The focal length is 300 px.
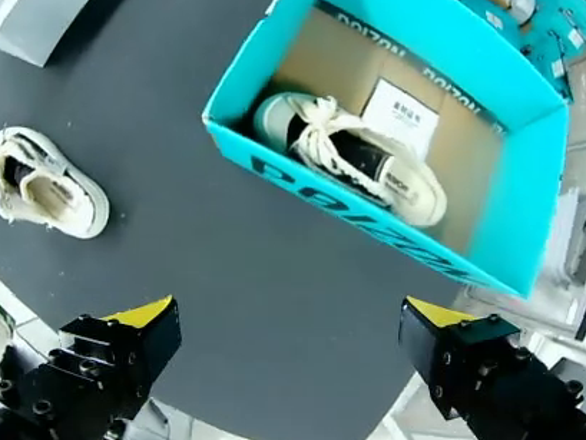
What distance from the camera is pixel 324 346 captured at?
399 mm

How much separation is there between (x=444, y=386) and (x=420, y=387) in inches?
54.69

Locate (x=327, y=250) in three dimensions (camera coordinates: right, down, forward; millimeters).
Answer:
(45, 40, 396)

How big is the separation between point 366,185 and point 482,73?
0.267m

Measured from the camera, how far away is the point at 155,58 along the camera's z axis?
1.188 ft

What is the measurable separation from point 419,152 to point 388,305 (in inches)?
8.92

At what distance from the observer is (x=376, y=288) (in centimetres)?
40.5

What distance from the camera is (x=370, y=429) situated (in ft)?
1.356

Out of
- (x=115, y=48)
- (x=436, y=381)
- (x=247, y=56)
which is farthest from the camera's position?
(x=115, y=48)

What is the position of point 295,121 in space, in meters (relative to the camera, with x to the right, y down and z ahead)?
(0.003, -0.111, 0.328)

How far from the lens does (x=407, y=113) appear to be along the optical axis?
0.405m

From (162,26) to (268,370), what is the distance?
1.750ft

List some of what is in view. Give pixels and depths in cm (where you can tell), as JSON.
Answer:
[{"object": "shoebox", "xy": [327, 201]}, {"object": "shoe", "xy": [49, 181]}, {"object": "white card", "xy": [406, 116], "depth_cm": 40.5}]

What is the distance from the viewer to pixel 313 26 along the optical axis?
381mm

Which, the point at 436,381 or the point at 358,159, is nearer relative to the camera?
the point at 436,381

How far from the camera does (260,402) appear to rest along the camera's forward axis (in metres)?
0.390

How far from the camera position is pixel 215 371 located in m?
0.382

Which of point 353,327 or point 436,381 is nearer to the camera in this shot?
point 436,381
